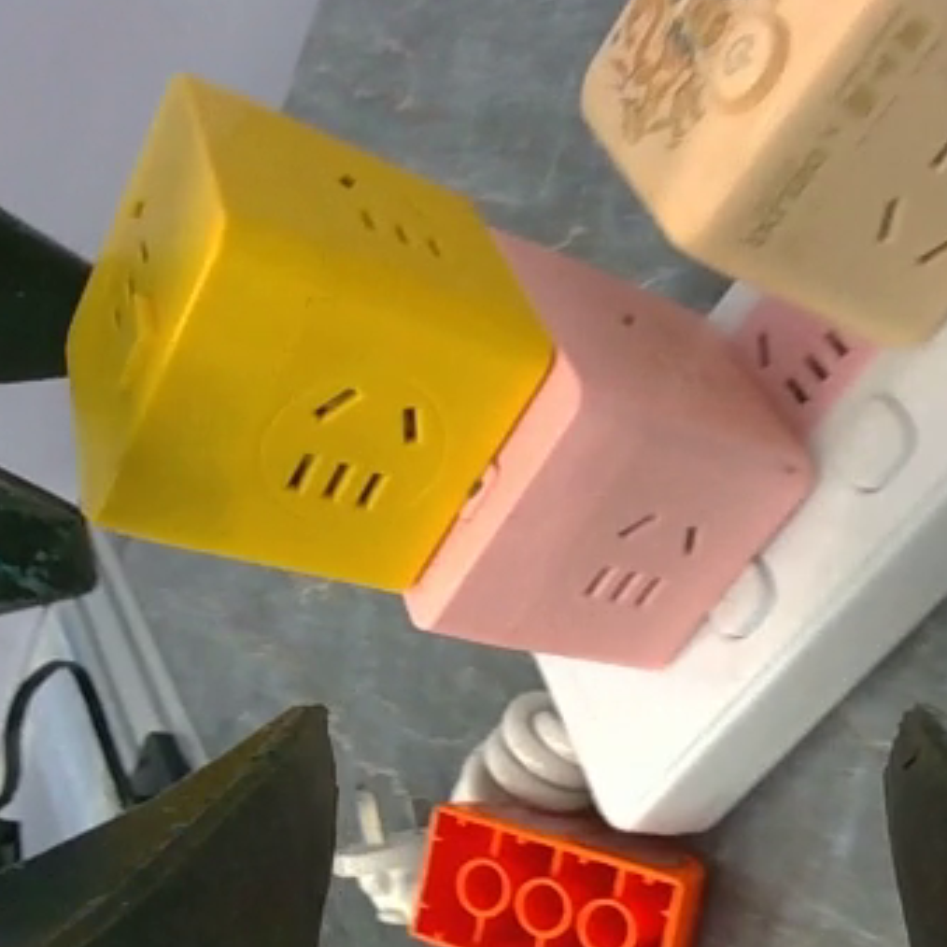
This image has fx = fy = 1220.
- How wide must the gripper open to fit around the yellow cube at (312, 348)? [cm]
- 7.6 cm.
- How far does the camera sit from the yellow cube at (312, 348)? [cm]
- 18.4 cm.
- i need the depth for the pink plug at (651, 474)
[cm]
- 21.6 cm.
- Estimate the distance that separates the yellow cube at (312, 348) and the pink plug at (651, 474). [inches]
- 2.5 in.
